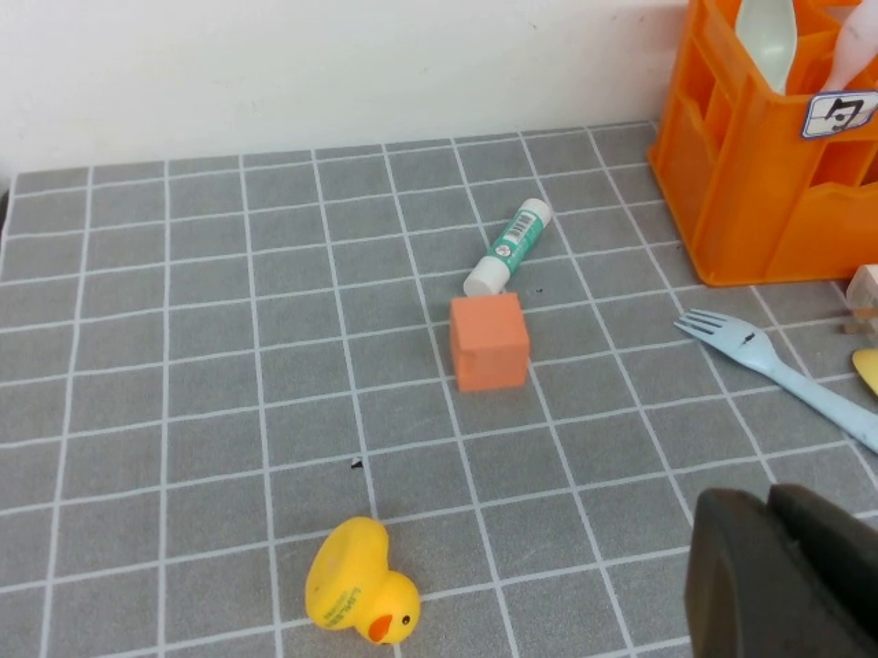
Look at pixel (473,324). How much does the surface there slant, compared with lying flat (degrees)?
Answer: 2°
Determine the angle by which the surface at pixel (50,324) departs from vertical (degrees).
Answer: 90°
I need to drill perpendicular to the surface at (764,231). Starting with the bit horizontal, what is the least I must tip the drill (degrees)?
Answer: 2°
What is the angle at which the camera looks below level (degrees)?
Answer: 48°
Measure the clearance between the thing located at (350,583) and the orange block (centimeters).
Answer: 10 centimetres
